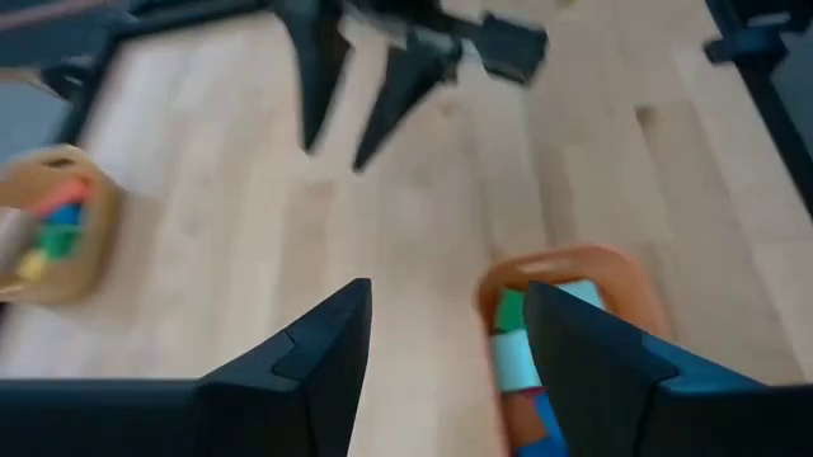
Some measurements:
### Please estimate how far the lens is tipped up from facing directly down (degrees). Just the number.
29

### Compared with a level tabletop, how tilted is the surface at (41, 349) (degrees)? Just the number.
0

